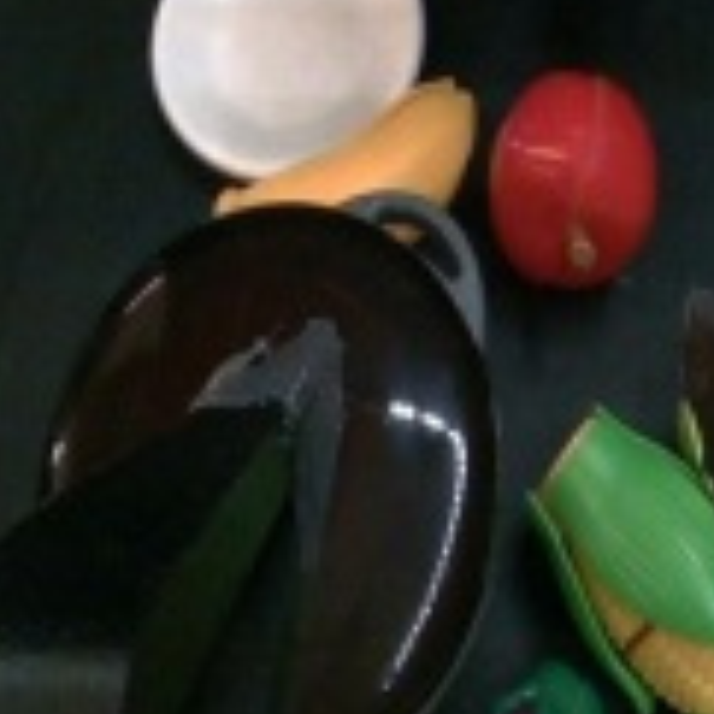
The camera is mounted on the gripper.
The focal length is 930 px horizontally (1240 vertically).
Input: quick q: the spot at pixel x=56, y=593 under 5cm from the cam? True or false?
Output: False.
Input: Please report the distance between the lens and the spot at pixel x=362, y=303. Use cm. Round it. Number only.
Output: 24
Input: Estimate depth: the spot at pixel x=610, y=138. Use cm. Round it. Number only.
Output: 28
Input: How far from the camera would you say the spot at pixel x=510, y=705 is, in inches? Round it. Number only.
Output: 10
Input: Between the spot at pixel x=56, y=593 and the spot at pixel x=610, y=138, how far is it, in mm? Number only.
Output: 229
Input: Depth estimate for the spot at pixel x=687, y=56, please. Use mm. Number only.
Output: 338
